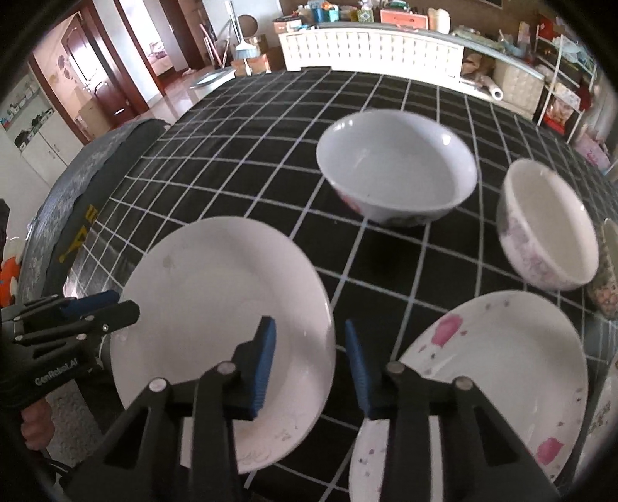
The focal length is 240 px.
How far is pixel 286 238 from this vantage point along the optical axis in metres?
0.143

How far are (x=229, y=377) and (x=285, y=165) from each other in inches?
8.13

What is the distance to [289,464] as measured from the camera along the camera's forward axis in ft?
0.364

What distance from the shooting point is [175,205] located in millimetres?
232

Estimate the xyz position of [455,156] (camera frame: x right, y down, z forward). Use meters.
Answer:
(0.110, -0.079, 0.140)

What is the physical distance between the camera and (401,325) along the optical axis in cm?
14.3

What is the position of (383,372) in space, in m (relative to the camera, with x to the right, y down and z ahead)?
(0.027, 0.040, 0.077)

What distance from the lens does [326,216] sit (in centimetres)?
18.9

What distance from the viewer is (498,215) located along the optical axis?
138mm

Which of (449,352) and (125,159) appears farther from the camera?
(125,159)

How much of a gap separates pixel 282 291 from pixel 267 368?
2.39 inches

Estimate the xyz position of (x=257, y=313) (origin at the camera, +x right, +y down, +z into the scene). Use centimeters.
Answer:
(-3.4, 3.4, 15.0)

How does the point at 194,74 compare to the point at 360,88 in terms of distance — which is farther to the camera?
the point at 194,74

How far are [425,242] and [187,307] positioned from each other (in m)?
0.189

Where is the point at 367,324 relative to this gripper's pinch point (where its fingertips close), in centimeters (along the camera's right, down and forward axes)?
(3.6, 0.4, 1.8)

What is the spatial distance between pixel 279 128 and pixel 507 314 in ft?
0.980

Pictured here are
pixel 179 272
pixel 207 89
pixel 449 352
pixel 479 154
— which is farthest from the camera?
pixel 207 89

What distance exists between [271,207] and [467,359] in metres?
0.191

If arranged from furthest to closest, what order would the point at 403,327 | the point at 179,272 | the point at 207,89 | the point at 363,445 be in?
the point at 207,89, the point at 179,272, the point at 403,327, the point at 363,445

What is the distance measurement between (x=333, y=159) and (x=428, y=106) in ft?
0.746

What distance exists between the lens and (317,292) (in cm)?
12.6

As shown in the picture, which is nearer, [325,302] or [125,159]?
[325,302]

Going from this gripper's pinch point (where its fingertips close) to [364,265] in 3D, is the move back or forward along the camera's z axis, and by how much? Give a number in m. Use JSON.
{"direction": "forward", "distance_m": 0.036}

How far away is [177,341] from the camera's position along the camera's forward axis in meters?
0.152

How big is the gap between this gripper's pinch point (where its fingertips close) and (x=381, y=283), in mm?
60

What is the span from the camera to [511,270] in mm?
141

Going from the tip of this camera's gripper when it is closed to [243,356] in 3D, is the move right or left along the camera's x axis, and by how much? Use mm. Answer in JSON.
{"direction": "left", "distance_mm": 28}
